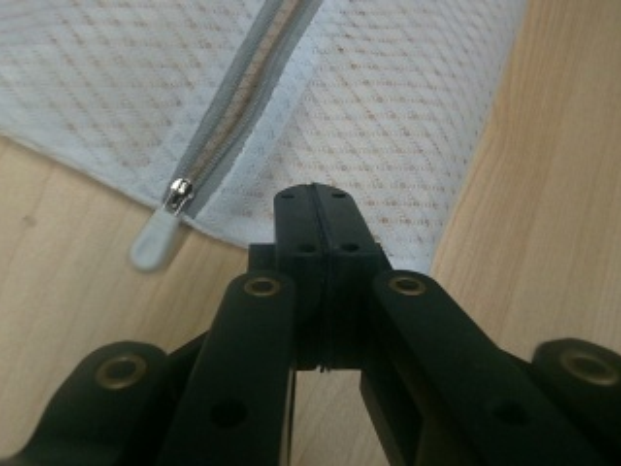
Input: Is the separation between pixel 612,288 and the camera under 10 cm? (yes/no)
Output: No.
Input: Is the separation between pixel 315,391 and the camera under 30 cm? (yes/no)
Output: Yes.
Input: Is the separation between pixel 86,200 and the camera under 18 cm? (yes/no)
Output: Yes.
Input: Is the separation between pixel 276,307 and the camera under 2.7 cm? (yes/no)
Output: No.
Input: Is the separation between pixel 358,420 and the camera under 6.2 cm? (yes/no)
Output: No.
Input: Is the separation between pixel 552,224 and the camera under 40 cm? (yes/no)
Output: Yes.
